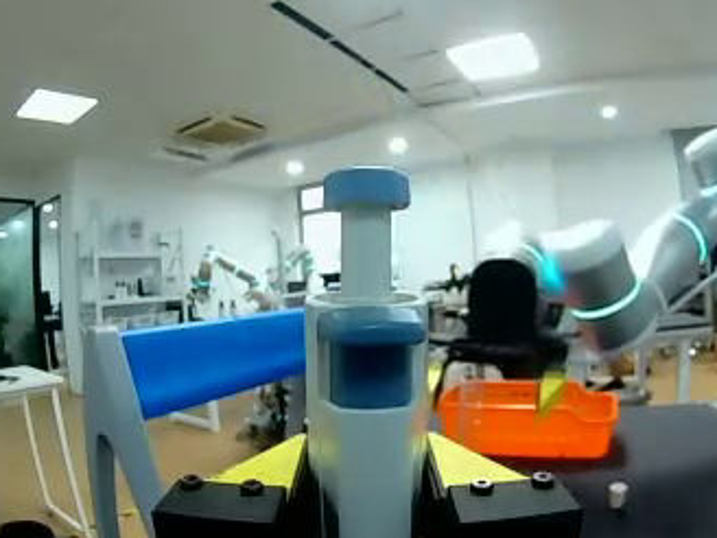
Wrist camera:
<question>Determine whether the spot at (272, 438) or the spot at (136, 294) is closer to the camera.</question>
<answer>spot at (272, 438)</answer>
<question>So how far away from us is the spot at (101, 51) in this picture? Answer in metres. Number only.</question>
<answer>2.45</answer>
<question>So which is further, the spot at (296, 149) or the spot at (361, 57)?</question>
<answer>spot at (296, 149)</answer>
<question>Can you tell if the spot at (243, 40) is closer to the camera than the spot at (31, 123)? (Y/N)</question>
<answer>Y</answer>
